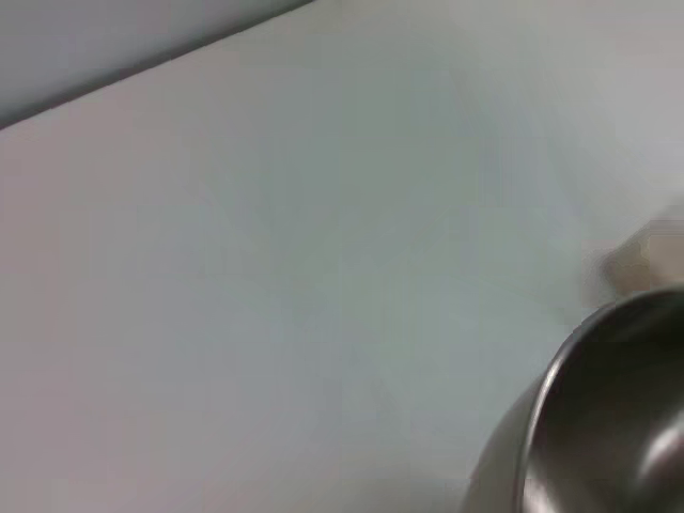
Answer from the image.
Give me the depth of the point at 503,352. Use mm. around 366 mm
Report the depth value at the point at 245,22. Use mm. around 427 mm
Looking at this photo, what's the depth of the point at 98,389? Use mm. around 285 mm
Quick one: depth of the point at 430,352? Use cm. around 35.1 cm
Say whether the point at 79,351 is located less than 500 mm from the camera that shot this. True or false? true
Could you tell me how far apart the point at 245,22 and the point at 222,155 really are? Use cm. around 11.3 cm
